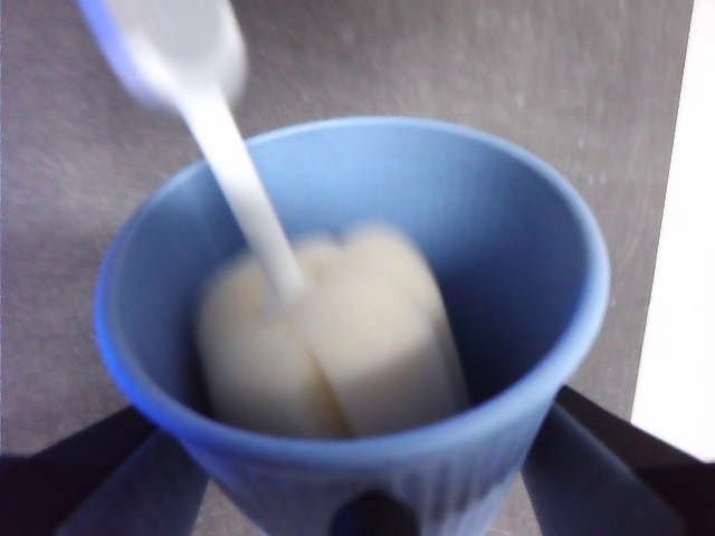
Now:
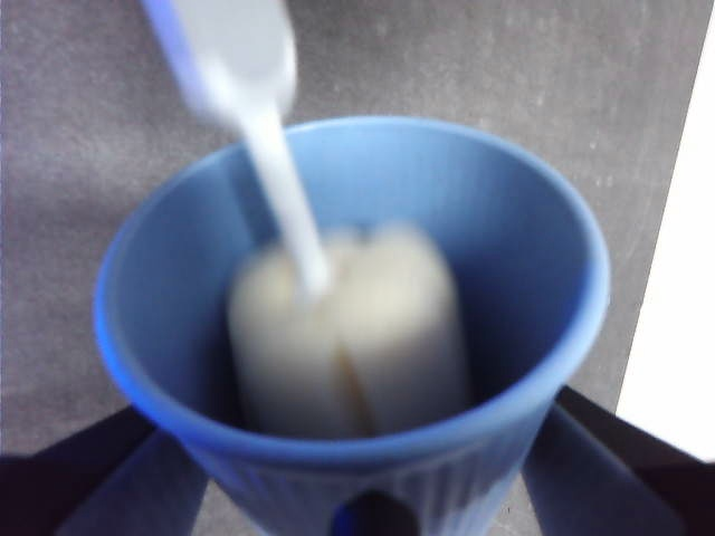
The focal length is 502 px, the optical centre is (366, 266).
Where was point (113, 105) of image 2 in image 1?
[77, 125]
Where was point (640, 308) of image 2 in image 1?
[649, 305]
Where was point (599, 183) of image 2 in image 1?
[591, 181]
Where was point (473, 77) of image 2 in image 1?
[447, 81]
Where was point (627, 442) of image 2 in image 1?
on the gripper
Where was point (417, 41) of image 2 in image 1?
[386, 48]
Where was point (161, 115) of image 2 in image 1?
[126, 133]
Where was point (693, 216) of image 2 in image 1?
[694, 207]
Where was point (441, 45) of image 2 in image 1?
[412, 50]
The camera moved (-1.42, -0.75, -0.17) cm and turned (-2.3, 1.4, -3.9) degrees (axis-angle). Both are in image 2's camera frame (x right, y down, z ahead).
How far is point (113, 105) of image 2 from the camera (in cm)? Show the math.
Match in image 1: (77, 125)
Lens distortion: small
With the camera's turn undone = (77, 125) rotated by (2.3, -1.4, 3.9) degrees = (68, 80)
Parallax in x = 68 - 113 = -45 px
Pixels from centre = 68 - 366 = -298 px
Depth = (focal length · move right - pixels from centre · move ahead) / parallax = (502 · (-1.42) - (-298) · (-0.17)) / (-45) = (-712.84 - 50.66) / (-45) = -763.5 / (-45) = 17.0 cm
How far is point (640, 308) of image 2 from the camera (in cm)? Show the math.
Match in image 1: (649, 305)
Lens distortion: small
With the camera's turn undone = (649, 305) rotated by (2.3, -1.4, 3.9) degrees = (630, 303)
Parallax in x = 630 - 640 = -10 px
Pixels from centre = 630 - 366 = 264 px
Depth = (focal length · move right - pixels from centre · move ahead) / parallax = (502 · (-1.42) - 264 · (-0.17)) / (-10) = (-712.84 - (-44.88)) / (-10) = -667.96 / (-10) = 66.8 cm
